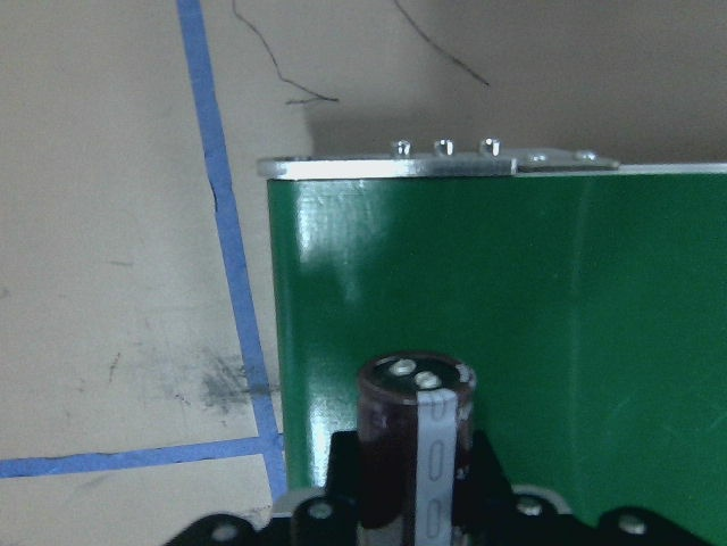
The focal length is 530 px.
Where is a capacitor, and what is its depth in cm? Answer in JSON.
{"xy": [415, 395], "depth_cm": 12.7}
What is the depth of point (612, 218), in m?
0.169
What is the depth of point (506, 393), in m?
0.185
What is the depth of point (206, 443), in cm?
27.1
